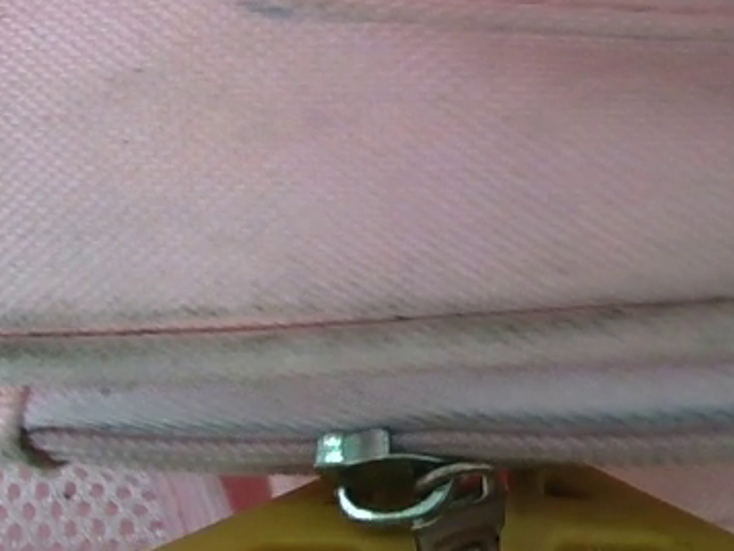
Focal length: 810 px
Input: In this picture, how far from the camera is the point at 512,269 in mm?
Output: Approximately 75 mm.
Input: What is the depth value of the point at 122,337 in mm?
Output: Roughly 82 mm from the viewpoint.
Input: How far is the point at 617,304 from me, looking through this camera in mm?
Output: The point at 617,304 sits about 74 mm away.
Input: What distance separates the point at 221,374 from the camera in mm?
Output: 79 mm from the camera.
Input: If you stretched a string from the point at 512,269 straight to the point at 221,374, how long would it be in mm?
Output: Approximately 29 mm.
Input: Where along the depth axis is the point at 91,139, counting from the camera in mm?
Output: 82 mm from the camera.
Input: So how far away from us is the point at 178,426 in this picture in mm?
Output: It's about 81 mm away.
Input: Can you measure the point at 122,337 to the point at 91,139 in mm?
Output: It's about 20 mm.
